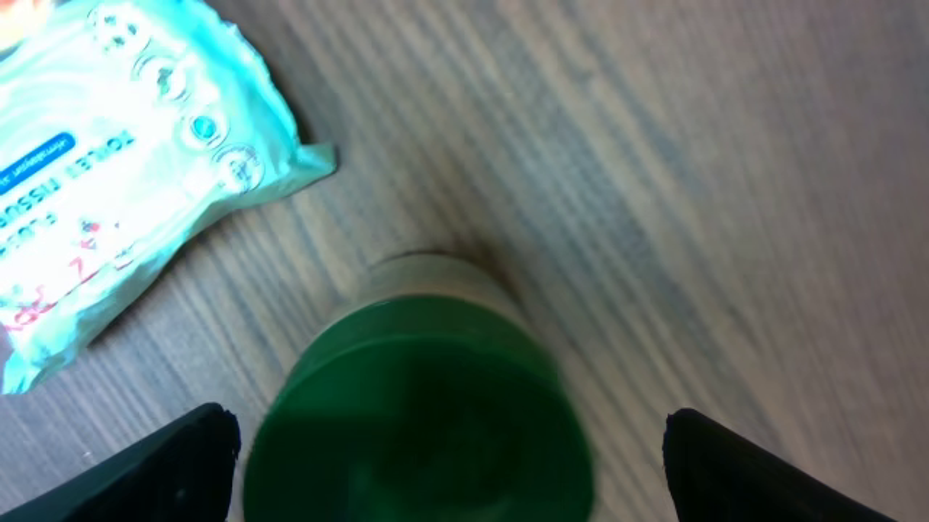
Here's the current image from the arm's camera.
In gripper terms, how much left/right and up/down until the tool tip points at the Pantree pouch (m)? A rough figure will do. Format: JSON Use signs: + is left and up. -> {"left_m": 0.09, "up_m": 0.05}
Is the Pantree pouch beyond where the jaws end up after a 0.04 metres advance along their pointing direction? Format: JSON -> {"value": true}
